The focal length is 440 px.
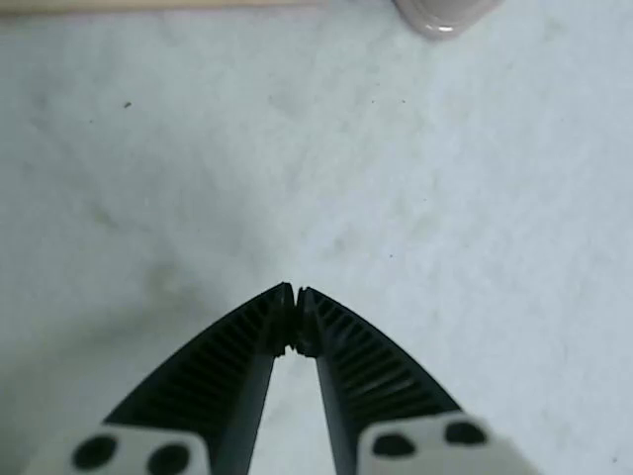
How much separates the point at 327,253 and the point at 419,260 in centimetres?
4.3

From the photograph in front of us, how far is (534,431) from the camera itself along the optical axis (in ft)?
0.719

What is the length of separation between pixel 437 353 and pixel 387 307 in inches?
1.33

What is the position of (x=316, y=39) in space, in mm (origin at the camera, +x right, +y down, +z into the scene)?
(-4, -77, 174)

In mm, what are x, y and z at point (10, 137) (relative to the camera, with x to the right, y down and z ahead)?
(-97, -31, 137)

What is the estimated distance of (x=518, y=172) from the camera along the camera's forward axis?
8.44 inches

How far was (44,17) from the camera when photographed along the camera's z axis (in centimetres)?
13.9

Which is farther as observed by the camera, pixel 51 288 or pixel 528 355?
pixel 528 355

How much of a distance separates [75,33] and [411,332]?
0.540ft

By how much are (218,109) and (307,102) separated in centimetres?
3.5

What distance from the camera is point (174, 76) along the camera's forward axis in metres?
0.155

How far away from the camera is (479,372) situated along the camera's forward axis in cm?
20.5

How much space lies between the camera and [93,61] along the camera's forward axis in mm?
145

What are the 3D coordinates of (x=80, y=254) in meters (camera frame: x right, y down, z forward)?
(-0.078, 0.005, 0.141)

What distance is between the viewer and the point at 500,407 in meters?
0.211

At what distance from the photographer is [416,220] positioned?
190mm

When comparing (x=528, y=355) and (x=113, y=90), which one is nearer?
(x=113, y=90)

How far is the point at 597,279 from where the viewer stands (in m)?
0.238

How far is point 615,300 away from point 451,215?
121mm

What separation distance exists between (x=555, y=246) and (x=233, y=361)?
0.608ft
